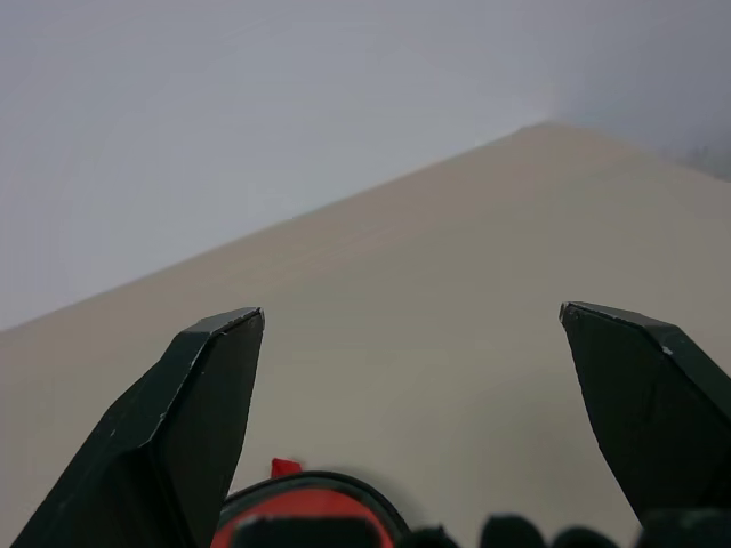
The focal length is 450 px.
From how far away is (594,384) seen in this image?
0.288 ft

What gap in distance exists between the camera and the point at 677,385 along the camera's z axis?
66 mm

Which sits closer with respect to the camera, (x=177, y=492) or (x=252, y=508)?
(x=177, y=492)

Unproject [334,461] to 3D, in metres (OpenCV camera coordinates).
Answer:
(-0.015, 0.117, 0.281)

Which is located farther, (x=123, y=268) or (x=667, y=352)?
(x=123, y=268)

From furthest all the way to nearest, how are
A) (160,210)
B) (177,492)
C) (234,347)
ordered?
(160,210) → (234,347) → (177,492)

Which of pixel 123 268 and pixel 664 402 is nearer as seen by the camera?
pixel 664 402

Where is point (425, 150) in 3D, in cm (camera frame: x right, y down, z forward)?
(8.8, -16.4, 59.1)

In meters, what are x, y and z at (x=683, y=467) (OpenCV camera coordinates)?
(0.048, 0.029, 0.066)

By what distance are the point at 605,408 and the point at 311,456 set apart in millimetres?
238

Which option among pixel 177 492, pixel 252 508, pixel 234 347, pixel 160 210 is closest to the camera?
pixel 177 492

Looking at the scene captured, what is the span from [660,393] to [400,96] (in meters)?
0.538

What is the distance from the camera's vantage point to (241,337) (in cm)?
8.8

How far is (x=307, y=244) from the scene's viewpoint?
0.568 metres

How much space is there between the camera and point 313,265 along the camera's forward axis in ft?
1.695

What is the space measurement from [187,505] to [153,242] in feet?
1.863

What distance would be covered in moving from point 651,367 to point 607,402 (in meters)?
0.015

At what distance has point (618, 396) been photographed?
0.080 metres

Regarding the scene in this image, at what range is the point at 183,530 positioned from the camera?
0.204 ft

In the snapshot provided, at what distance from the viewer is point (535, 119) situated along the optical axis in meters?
0.608

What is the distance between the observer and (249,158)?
21.55 inches

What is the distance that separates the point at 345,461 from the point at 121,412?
0.787 ft
